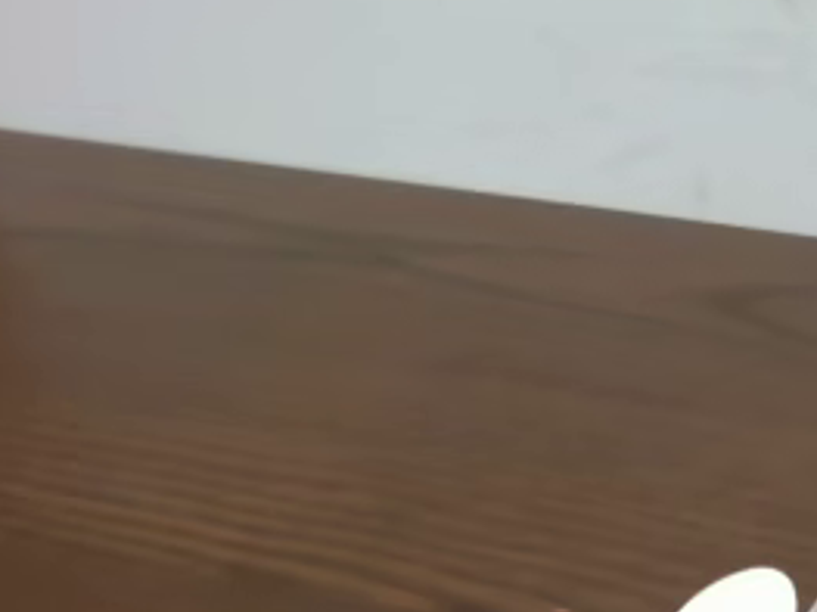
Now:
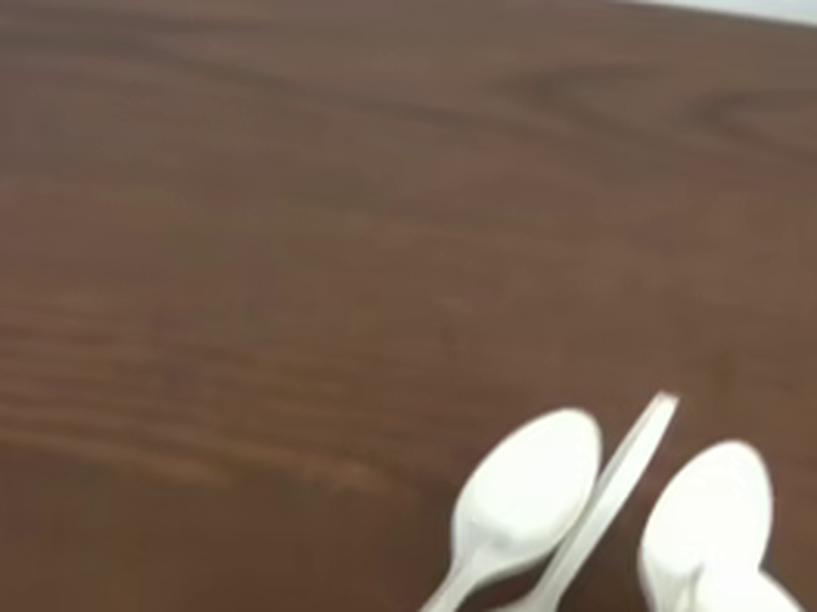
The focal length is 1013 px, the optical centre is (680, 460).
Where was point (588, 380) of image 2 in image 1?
[779, 547]
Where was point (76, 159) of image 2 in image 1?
[326, 342]
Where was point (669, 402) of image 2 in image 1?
out of view
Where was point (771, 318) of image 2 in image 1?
out of view
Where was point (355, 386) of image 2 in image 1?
[560, 537]
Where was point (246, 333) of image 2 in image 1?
[463, 487]
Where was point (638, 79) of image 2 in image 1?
out of view
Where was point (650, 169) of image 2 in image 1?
out of view
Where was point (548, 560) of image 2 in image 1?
out of view
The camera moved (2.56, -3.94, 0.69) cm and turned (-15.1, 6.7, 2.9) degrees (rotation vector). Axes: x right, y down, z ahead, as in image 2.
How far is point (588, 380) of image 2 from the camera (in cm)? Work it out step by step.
In image 1: (779, 547)
Lens distortion: small
With the camera's turn undone = (779, 547) rotated by (15.1, -6.7, -2.9) degrees = (658, 276)
Disparity in y = 276 − 380 = -104 px
Pixels from centre = 276 − 460 = -184 px
Depth = (focal length × move down − pixels from centre × move ahead) ÷ disparity = (1013 × (-3.94) − (-184) × 0.69) ÷ (-104) = (-3991.22 − (-126.96)) ÷ (-104) = -3864.26 ÷ (-104) = 37.2 cm
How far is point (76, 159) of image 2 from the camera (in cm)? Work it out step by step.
In image 1: (326, 342)
Lens distortion: small
With the camera's turn undone = (326, 342) rotated by (15.1, -6.7, -2.9) degrees = (142, 66)
Disparity in y = 66 − 159 = -93 px
Pixels from centre = 66 − 460 = -394 px
Depth = (focal length × move down − pixels from centre × move ahead) ÷ disparity = (1013 × (-3.94) − (-394) × 0.69) ÷ (-93) = (-3991.22 − (-271.86)) ÷ (-93) = -3719.36 ÷ (-93) = 40.0 cm
